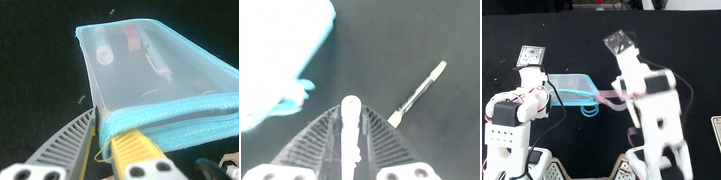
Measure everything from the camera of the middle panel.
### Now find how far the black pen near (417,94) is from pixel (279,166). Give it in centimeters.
23.4 cm

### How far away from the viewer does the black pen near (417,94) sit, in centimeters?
27.8 cm

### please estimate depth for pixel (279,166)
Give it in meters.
0.079 m

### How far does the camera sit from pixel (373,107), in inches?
10.8 in

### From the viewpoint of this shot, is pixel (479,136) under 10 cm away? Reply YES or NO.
NO

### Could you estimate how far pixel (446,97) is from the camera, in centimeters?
28.4 cm

